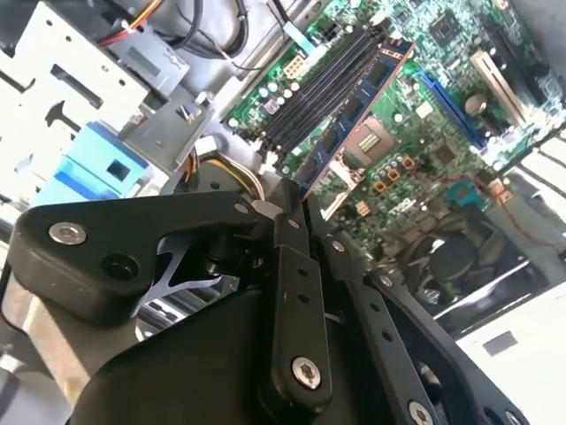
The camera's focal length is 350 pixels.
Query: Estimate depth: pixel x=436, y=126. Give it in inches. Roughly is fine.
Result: 14 inches
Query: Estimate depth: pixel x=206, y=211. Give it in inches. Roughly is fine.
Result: 4 inches
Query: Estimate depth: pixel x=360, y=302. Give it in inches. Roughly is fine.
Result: 3 inches
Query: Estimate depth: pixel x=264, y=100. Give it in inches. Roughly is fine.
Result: 13 inches
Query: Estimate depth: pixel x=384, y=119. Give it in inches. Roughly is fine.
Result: 13 inches
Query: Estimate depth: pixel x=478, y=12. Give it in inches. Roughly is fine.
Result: 12 inches
